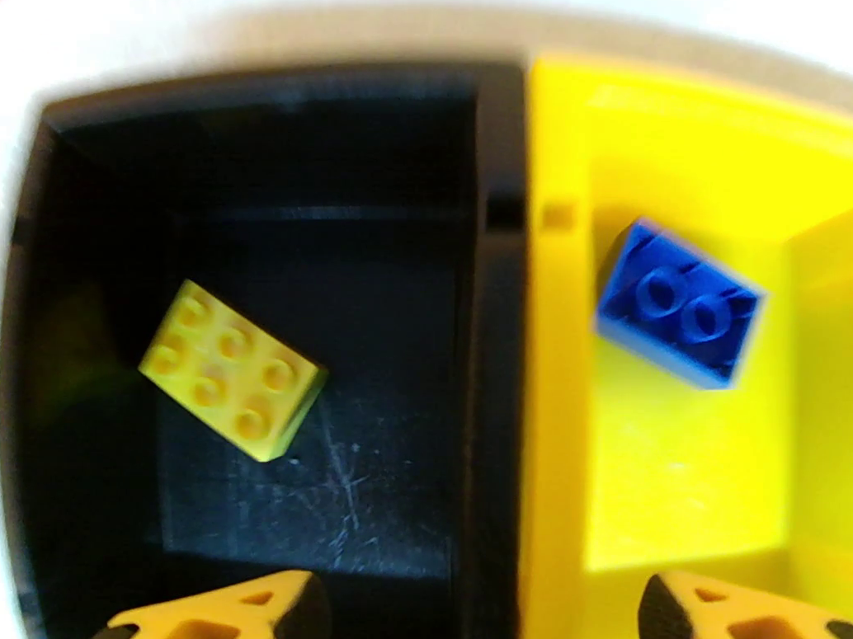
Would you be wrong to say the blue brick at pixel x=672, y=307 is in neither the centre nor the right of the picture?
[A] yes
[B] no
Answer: A
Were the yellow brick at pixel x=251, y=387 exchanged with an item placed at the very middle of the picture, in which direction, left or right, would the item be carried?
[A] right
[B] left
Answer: B
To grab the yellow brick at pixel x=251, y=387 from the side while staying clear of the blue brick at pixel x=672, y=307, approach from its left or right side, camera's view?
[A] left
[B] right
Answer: A
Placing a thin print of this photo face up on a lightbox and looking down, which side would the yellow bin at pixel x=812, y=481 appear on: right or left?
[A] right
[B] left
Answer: A
